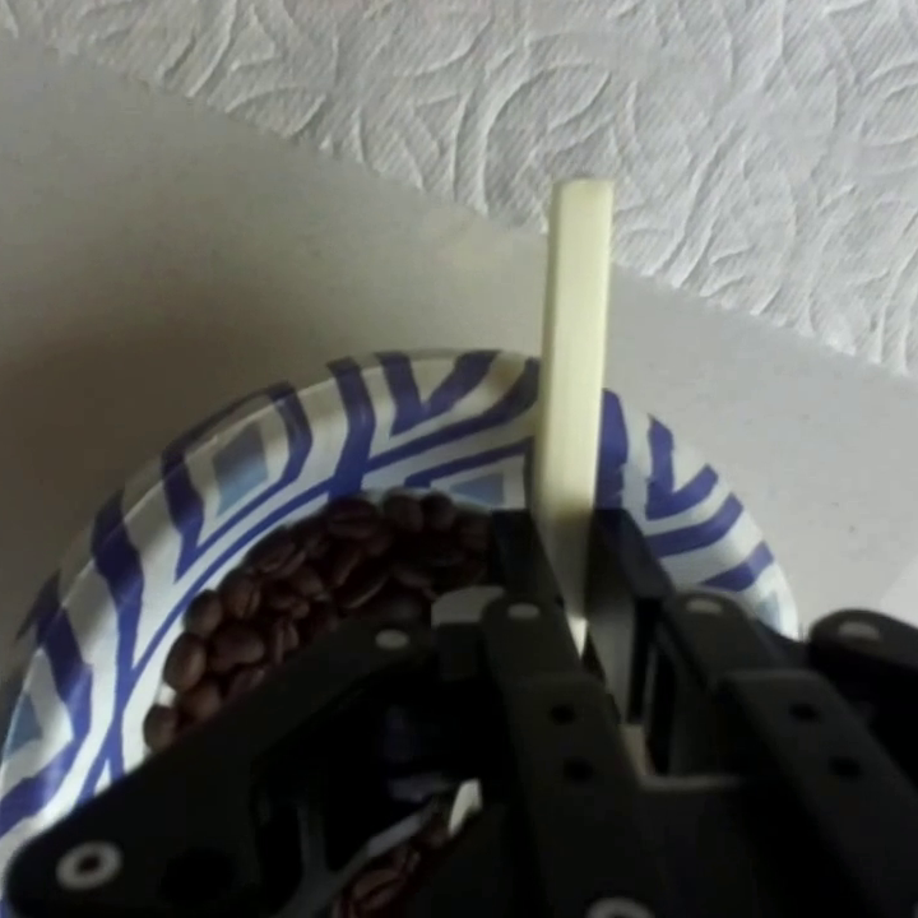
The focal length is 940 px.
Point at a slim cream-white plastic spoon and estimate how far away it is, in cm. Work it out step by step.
Location: (573, 384)
Edges: (539, 411), (601, 416)
Size in pixels = √((601 - 539)² + (416 - 411)²) = 62 px
Actual size ≈ 1.0 cm
Distance from the camera = focal length · actual size / size in pixels = 940 · 1.0 / 62 = 15.2 cm
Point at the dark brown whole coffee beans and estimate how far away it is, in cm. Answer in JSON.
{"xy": [314, 579], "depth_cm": 17.6}
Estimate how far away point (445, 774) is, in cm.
12.5
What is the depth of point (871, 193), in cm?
20.5
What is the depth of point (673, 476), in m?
0.162
